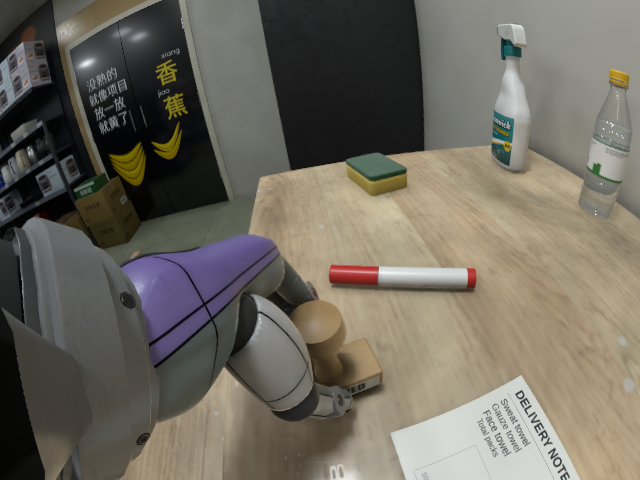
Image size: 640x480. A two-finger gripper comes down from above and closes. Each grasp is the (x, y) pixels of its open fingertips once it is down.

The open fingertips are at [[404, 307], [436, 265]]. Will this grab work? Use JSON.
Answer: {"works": true}

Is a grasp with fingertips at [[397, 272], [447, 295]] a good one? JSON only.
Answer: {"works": false, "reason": "slips"}

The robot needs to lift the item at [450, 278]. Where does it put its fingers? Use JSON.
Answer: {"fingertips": [[419, 306], [423, 264]]}

